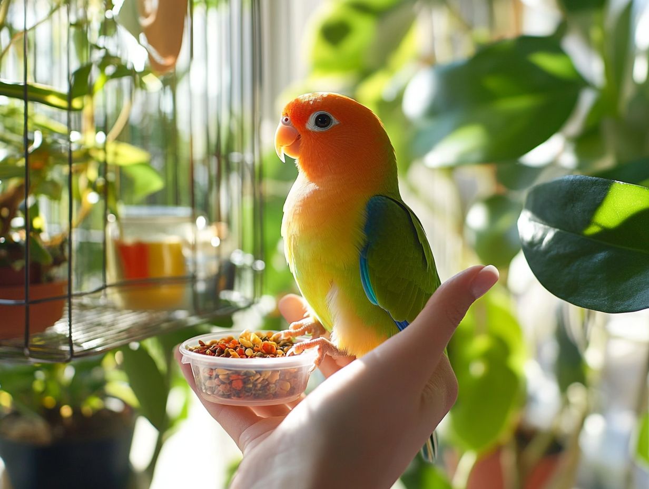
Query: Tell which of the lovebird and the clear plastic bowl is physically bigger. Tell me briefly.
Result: bigger is the lovebird
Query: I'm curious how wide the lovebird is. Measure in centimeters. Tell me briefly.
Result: Maybe 6.6cm.
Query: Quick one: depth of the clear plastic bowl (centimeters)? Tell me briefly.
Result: Close to 41.8cm.
